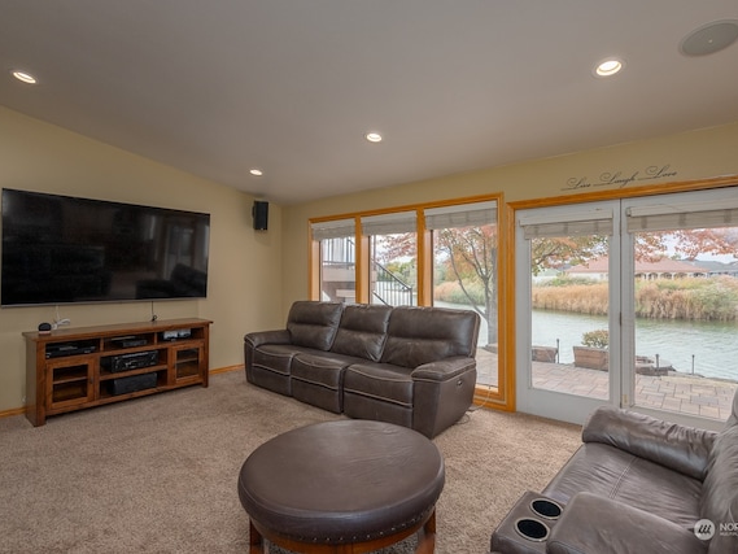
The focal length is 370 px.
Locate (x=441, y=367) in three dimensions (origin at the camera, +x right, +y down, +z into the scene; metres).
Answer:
(0.58, 0.72, 2.92)

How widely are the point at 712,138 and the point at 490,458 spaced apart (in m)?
2.81

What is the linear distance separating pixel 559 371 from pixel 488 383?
733 millimetres

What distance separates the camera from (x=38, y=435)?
10.1ft

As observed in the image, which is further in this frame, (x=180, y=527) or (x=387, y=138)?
(x=387, y=138)

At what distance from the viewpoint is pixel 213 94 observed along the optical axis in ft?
9.34

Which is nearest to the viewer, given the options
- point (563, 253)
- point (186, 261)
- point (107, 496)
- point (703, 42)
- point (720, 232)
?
point (703, 42)

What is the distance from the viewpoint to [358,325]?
4112mm

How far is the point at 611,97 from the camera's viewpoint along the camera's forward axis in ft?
7.71

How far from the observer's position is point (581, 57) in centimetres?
201

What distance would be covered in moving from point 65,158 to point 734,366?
20.2ft

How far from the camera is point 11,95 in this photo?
3263 mm

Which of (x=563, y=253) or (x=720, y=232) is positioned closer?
(x=720, y=232)

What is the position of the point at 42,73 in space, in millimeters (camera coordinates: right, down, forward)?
(-2456, -1533, 2861)

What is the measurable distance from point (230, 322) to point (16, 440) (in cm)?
243

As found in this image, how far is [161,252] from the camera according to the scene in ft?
14.1

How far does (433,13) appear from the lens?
6.07ft

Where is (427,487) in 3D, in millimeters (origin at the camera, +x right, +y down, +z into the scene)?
(239, 855, 1491)

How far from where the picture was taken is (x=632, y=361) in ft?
9.72

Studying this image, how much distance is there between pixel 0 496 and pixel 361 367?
94.5 inches

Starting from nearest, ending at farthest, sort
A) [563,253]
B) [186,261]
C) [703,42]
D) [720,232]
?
[703,42], [720,232], [563,253], [186,261]

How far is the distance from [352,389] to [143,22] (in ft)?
9.73

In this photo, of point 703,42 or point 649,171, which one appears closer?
point 703,42
